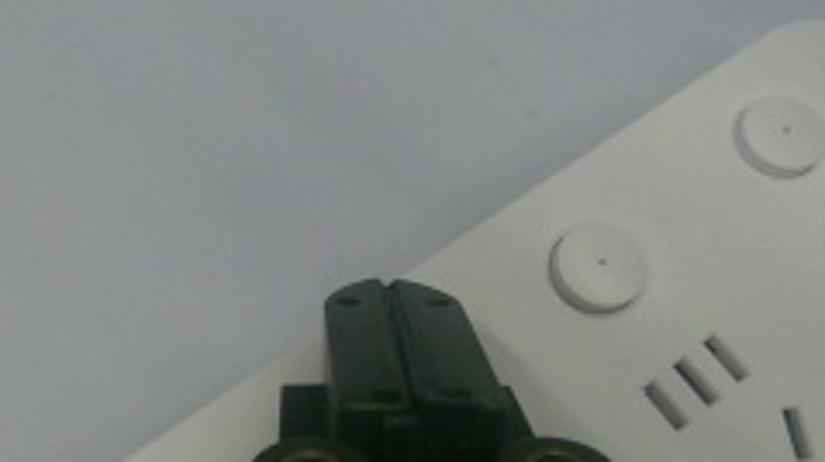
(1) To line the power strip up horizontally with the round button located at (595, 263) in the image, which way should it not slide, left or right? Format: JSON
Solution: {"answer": "right"}
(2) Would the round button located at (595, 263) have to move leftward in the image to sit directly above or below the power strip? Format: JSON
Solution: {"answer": "no"}
